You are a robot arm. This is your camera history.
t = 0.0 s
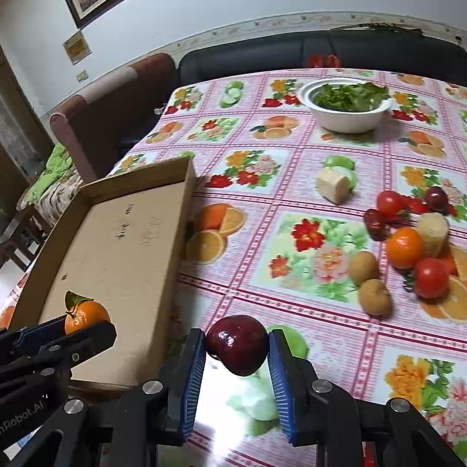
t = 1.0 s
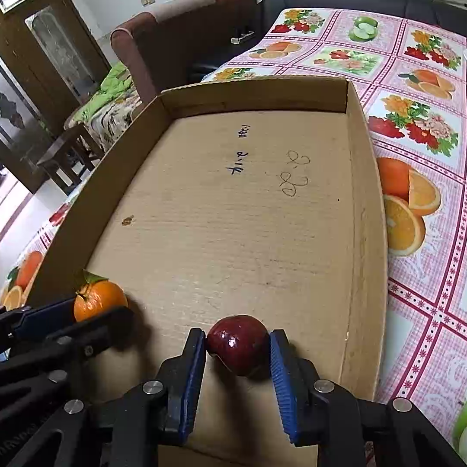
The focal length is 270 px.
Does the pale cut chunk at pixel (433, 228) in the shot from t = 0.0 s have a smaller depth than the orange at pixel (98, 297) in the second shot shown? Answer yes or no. No.
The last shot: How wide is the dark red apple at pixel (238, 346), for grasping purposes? 29mm.
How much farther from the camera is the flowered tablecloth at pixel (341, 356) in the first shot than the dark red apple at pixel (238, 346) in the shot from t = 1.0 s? 62mm.
